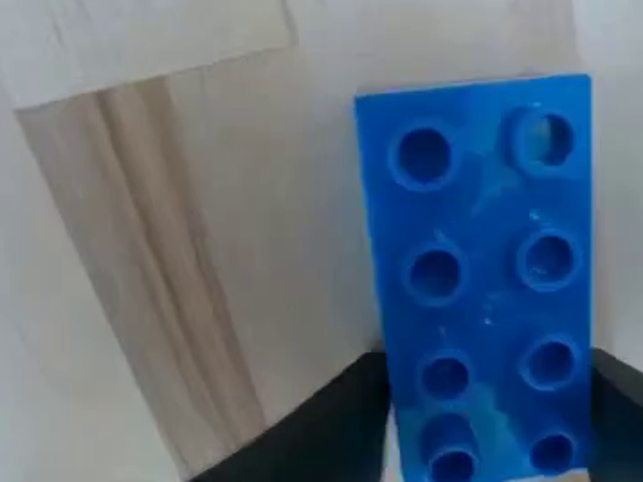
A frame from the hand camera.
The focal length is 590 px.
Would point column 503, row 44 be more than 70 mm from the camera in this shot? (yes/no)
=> Yes.
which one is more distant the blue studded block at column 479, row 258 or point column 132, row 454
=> point column 132, row 454
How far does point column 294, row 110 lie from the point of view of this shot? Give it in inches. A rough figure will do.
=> 4
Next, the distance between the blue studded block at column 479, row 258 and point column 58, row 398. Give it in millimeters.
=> 73
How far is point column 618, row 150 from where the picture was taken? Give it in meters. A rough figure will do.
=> 0.09
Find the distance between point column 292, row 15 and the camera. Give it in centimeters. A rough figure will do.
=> 9
